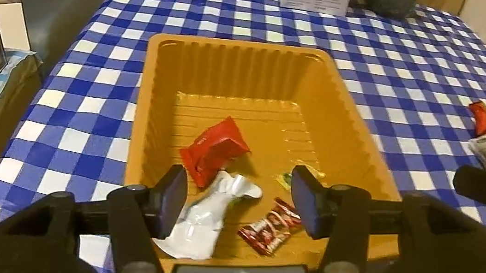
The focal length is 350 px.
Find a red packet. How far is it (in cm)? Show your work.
Pixel: (215, 150)
Endpoints: (201, 133), (224, 166)
Span in the image = √((224 − 201)² + (166 − 133)²) = 40 px
True span ≈ 3.8 cm
Depth = focal length × true span ÷ span in the image = 350 × 3.8 ÷ 40 = 33.2 cm
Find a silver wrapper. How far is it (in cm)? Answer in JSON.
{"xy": [204, 219], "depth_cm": 24.3}
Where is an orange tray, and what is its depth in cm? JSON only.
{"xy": [144, 120], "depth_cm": 27.5}
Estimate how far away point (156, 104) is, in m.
0.32
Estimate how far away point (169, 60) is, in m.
0.38
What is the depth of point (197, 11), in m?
0.58
